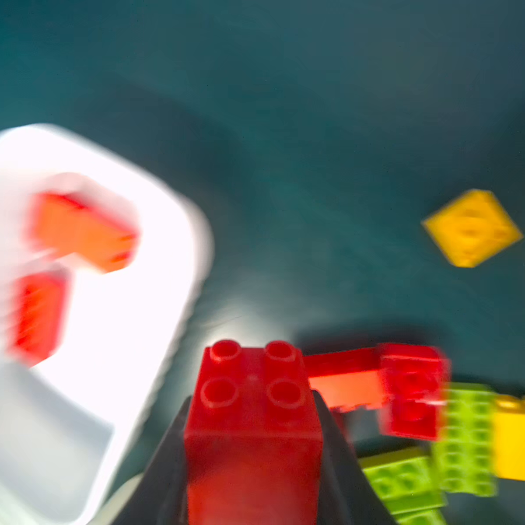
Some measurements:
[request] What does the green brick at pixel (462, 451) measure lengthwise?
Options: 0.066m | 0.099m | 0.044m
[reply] 0.066m
